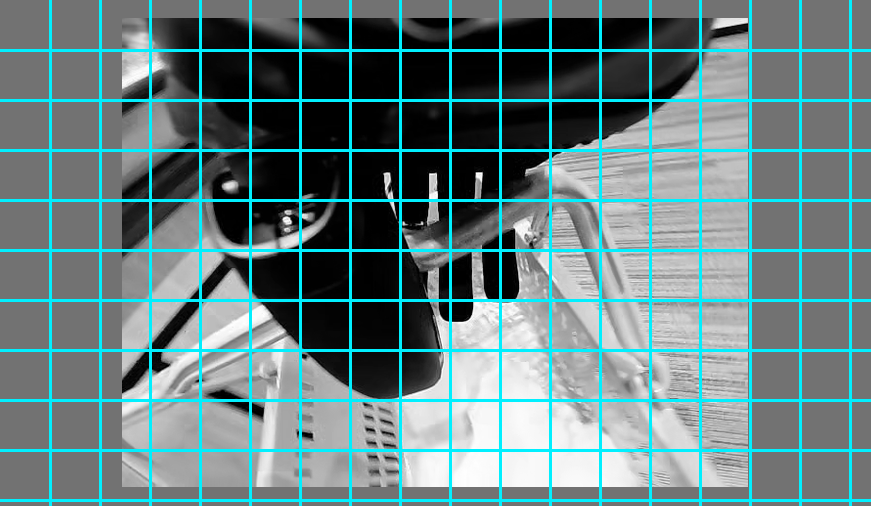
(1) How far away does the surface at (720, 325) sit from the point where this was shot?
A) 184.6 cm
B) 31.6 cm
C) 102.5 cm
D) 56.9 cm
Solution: D) 56.9 cm
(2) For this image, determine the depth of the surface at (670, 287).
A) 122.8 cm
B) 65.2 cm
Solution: B) 65.2 cm
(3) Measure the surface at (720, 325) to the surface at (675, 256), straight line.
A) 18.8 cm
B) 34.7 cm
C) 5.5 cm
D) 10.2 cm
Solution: A) 18.8 cm
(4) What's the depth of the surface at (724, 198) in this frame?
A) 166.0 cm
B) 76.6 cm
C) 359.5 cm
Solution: B) 76.6 cm
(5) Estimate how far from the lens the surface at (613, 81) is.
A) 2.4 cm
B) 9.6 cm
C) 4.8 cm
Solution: C) 4.8 cm
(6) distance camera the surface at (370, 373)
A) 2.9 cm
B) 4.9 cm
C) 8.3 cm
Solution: C) 8.3 cm
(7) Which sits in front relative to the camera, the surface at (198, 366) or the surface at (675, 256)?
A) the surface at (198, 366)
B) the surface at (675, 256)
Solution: A) the surface at (198, 366)
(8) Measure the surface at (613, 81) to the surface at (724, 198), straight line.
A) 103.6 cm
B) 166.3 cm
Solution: A) 103.6 cm
